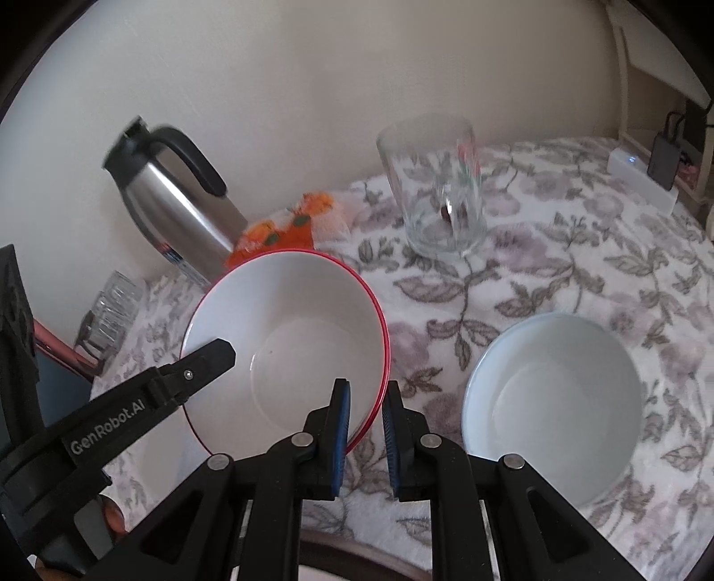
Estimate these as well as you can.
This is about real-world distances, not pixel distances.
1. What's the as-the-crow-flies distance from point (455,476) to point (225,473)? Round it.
Approximately 0.06 metres.
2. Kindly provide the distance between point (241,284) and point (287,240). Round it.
~0.17 metres
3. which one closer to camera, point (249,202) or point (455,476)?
Point (455,476) is closer.
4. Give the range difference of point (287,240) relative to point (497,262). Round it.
The gap is 0.08 metres.
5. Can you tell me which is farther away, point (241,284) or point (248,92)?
Point (248,92).
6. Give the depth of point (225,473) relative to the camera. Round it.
0.06 metres from the camera.
